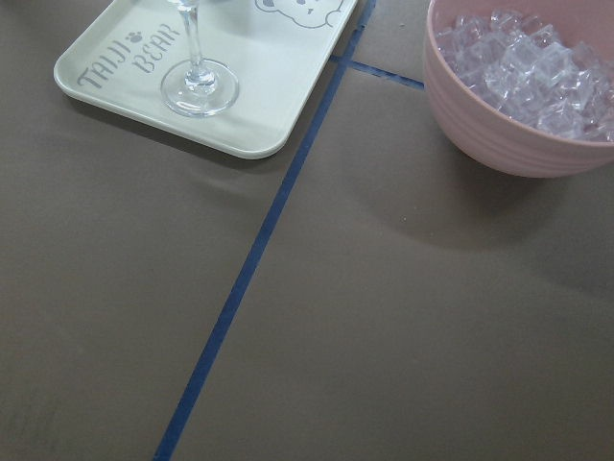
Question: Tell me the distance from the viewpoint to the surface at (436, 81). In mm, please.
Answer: 332

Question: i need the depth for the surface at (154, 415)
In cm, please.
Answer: 28.3

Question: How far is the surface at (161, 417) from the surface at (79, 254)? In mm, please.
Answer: 134

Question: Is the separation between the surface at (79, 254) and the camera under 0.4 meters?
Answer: Yep

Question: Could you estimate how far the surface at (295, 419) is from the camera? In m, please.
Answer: 0.288

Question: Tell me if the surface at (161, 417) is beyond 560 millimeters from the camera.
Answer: Nope

